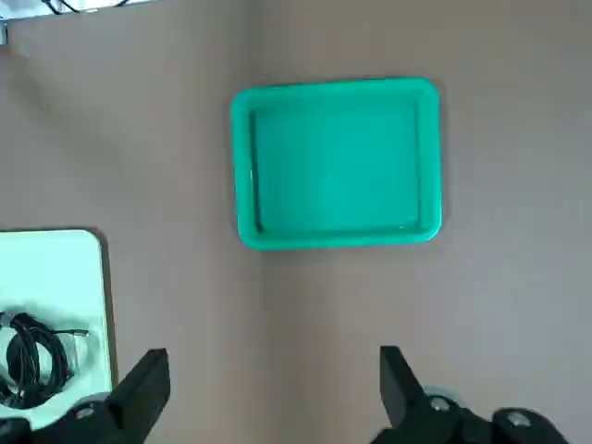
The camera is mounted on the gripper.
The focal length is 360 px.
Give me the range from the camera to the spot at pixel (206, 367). 647 millimeters
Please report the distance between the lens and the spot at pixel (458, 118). 592 millimeters
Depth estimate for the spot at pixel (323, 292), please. 625 millimeters
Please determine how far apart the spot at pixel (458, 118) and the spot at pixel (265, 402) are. 598 millimeters
